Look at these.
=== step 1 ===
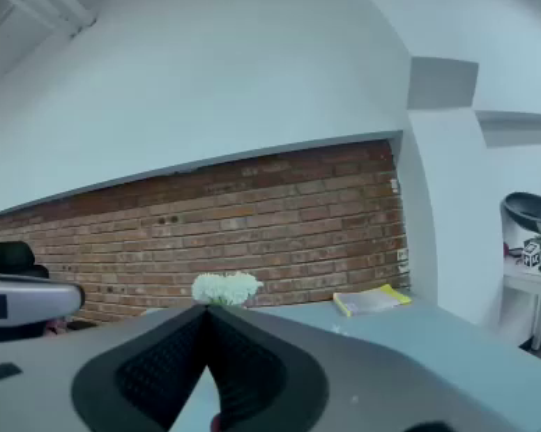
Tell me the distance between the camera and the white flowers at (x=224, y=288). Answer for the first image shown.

362 mm

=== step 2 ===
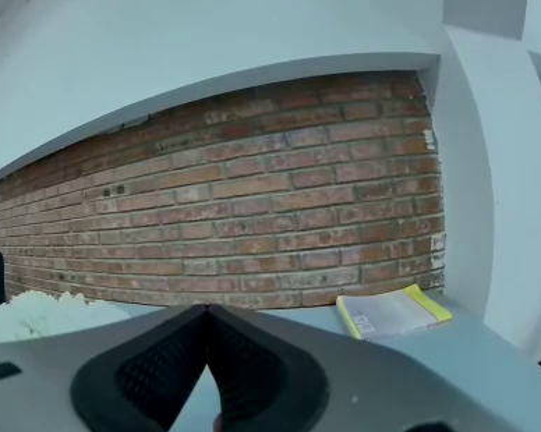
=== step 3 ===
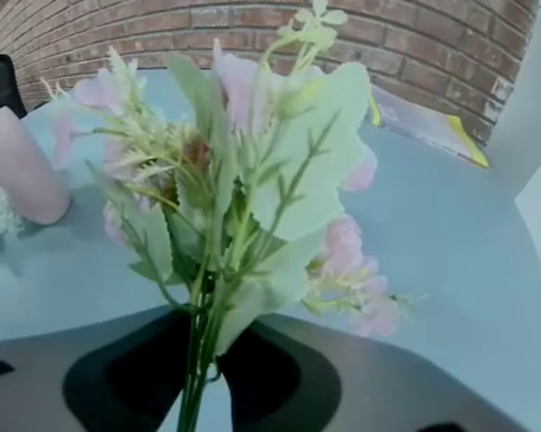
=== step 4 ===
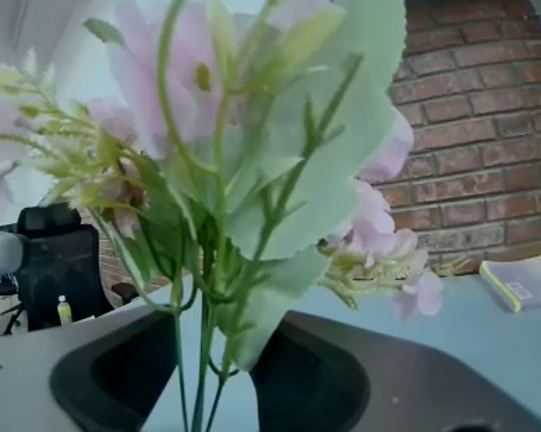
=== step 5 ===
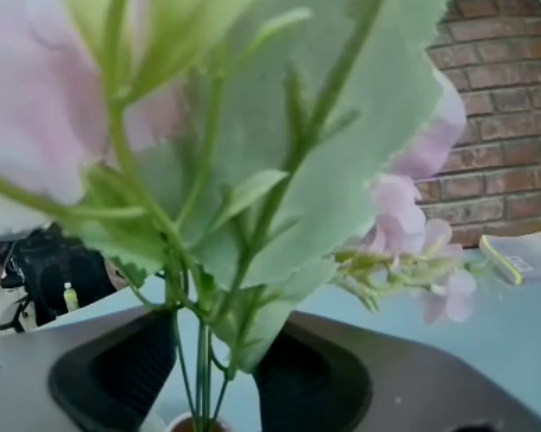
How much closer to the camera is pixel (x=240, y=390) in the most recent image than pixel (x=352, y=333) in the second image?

262 mm

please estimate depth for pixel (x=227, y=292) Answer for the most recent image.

80 mm

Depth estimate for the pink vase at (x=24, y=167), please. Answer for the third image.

99 mm

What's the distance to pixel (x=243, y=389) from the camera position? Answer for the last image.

215 mm

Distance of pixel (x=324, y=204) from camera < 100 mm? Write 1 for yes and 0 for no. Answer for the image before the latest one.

1

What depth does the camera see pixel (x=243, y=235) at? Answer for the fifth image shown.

76 mm

